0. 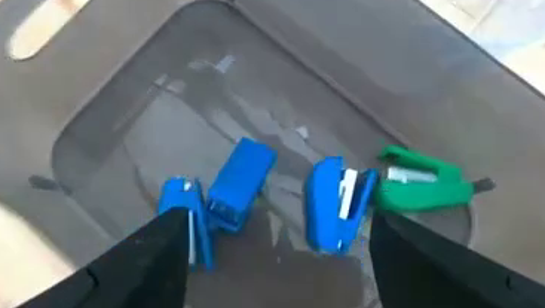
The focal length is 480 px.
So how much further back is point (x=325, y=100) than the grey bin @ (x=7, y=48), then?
Roughly 73 mm.
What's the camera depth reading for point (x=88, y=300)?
Roughly 63 mm.
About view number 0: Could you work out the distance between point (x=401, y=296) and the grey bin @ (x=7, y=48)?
Roughly 146 mm.
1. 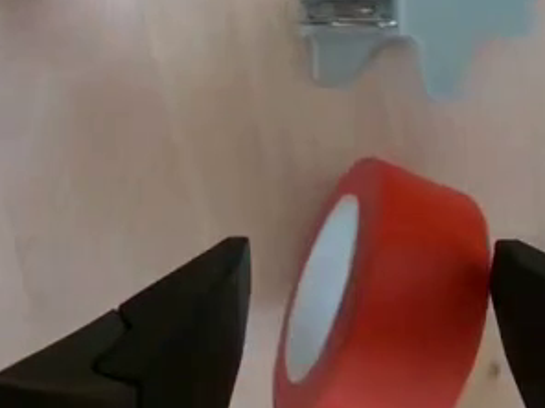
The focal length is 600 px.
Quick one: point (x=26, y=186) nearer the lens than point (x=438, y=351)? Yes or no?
No.
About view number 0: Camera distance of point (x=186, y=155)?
Roughly 220 mm.
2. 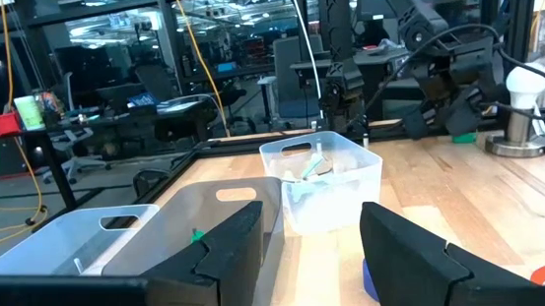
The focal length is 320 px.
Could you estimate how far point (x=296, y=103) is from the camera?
Roughly 2264 mm.
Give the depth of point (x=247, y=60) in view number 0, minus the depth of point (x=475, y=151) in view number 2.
-406 mm.
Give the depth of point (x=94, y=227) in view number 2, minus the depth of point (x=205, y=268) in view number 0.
219 mm.
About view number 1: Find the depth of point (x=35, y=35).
Roughly 156 mm.
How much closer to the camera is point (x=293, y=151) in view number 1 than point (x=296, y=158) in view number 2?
507 mm.
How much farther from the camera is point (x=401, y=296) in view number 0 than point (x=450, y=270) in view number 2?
31 mm.
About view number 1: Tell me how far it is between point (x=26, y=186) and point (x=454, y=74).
Roughly 123 mm.
